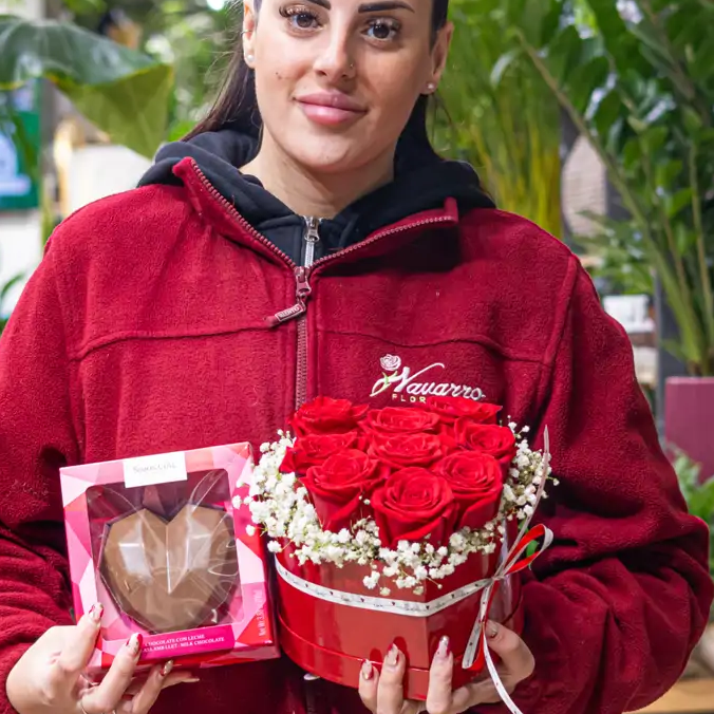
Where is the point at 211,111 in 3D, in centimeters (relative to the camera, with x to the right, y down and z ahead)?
(-17, -28, 150)

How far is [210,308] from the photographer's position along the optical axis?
1.27 metres

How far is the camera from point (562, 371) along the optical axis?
1291mm

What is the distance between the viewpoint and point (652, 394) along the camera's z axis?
359 cm

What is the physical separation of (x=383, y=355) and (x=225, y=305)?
0.53 ft

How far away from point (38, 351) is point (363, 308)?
317 millimetres

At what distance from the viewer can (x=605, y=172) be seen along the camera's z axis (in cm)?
334

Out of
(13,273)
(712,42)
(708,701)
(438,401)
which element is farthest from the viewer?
(13,273)

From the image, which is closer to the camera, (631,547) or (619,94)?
(631,547)

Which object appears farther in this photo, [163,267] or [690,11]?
[690,11]

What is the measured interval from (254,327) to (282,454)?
219 mm

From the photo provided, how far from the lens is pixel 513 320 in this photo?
1.31 m

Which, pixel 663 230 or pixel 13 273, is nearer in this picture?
pixel 663 230

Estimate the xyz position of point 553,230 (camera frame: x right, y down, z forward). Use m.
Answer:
(0.53, -0.34, 3.52)

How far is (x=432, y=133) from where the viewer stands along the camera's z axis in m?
1.72

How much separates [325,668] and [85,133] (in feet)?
28.2

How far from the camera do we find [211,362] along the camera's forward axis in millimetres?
1247

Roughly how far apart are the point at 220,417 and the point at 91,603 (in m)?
0.23

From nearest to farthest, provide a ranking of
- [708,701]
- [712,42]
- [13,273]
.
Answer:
[708,701], [712,42], [13,273]

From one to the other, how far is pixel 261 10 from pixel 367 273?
0.92 ft

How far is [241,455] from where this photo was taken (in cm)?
110

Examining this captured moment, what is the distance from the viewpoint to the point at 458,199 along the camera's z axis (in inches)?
54.4

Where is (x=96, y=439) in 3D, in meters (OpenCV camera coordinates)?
(-0.25, 0.08, 1.24)
